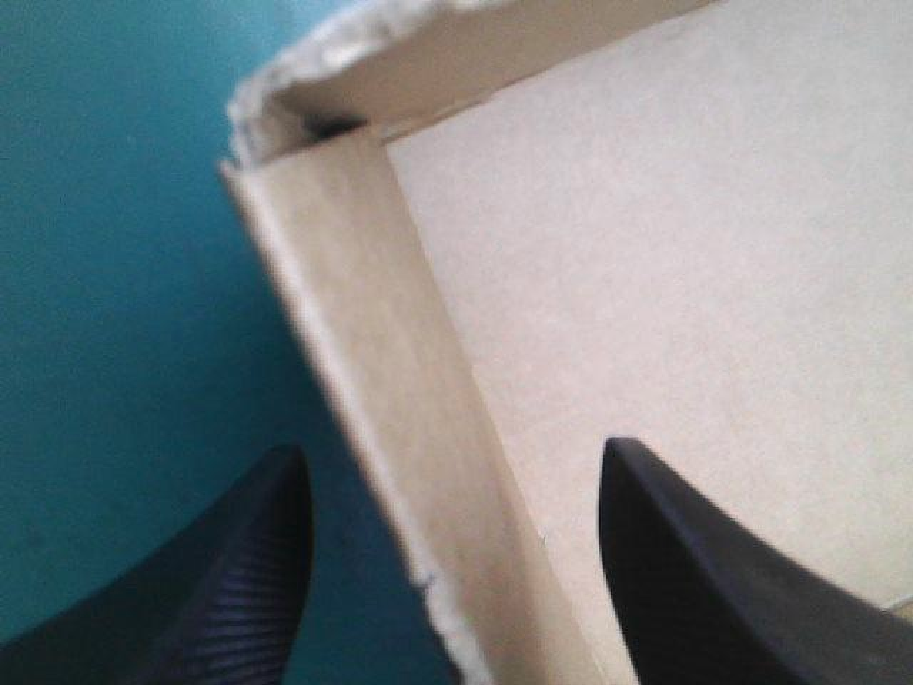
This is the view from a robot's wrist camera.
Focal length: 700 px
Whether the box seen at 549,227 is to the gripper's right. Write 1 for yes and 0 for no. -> 1
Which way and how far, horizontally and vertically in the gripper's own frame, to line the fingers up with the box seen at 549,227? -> 2.3 cm right, 3.0 cm up
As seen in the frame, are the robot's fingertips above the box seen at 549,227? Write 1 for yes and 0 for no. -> 0
